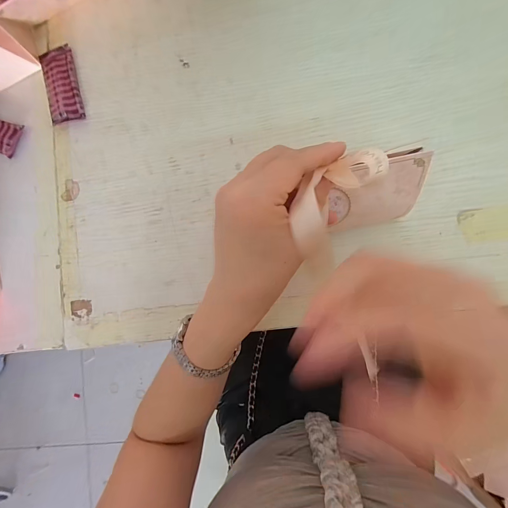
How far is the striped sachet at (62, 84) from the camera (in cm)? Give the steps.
Edge pixels: (55, 48), (70, 121)
Real size ≈ 9.0 cm
Size in pixels = √((70 - 55)² + (121 - 48)²) = 75 px
Focal length ≈ 290 px
Depth = focal length · real size / size in pixels = 290 · 9.0 / 75 = 34.8 cm
